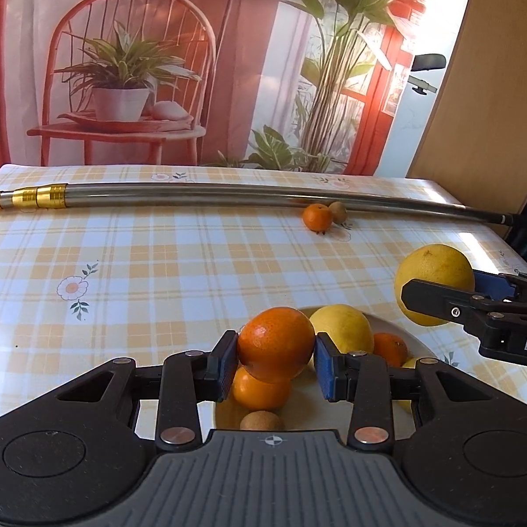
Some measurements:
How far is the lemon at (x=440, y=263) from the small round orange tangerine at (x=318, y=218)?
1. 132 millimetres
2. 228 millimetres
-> 2
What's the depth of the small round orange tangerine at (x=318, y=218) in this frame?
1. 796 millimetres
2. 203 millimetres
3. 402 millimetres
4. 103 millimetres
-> 3
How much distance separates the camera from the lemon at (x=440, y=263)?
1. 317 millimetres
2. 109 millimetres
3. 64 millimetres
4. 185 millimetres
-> 4
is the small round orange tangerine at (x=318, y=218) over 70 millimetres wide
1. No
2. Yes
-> 1
